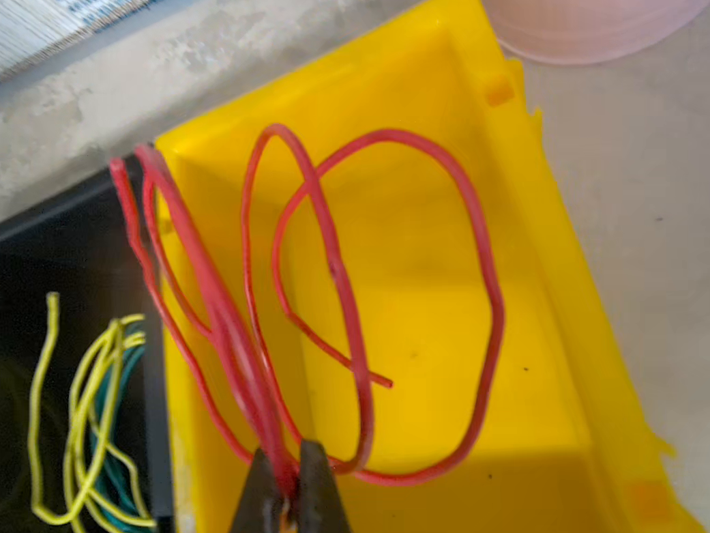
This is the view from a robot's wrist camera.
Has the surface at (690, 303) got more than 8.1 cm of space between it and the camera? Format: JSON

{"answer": true}

